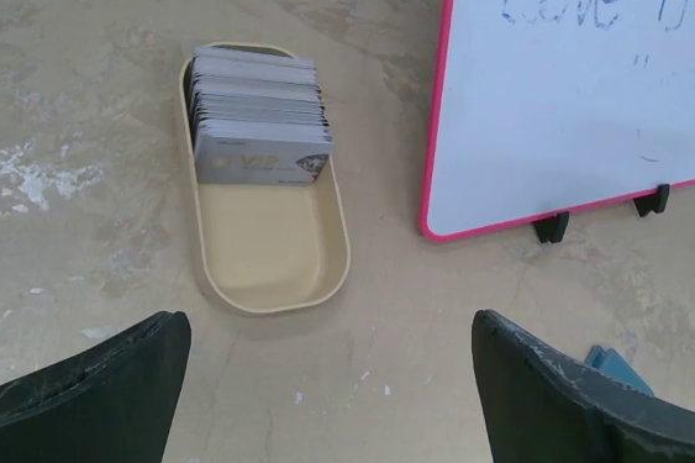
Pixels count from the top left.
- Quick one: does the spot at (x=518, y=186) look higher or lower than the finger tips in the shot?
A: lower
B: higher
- B
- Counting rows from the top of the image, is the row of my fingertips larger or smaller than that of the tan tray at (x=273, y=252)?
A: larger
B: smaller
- A
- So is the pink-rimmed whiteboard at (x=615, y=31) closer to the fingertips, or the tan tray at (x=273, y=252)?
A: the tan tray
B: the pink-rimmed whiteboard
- A
